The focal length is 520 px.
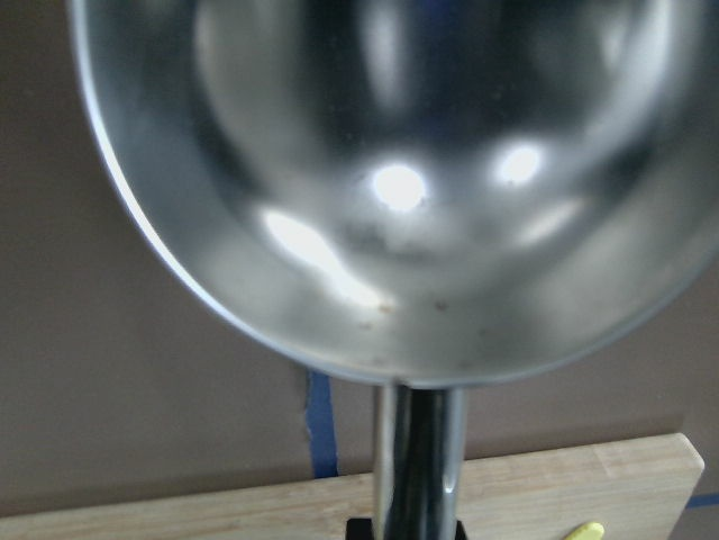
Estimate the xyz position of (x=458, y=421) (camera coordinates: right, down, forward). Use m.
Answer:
(0.019, 0.030, 0.103)

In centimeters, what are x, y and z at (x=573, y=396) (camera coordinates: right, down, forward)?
(8.0, 4.8, 19.6)

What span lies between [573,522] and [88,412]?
0.636 feet

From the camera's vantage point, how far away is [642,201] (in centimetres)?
11.7

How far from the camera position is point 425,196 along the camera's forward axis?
124mm

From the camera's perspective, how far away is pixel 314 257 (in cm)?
11.6

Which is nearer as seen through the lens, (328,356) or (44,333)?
(328,356)

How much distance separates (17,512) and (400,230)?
0.192 meters

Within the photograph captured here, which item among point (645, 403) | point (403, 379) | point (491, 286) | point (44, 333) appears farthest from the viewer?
point (645, 403)

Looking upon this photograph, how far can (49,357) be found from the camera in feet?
0.521

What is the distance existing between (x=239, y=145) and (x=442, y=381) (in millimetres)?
66

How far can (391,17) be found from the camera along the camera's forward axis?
0.113m

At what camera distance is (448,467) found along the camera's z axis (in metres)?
0.102

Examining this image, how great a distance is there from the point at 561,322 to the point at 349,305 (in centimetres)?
4.6

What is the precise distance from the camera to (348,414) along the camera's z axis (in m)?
0.188

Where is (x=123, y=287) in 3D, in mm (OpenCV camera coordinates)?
(-68, 5, 148)

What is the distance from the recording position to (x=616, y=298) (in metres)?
0.114

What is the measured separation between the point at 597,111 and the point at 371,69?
0.053m

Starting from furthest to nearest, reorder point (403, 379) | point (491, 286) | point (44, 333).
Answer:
point (44, 333)
point (491, 286)
point (403, 379)

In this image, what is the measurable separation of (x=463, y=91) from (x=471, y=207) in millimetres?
27

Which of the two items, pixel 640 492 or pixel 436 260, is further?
pixel 640 492

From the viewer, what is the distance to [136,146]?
10.3cm

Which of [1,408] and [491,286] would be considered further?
[1,408]
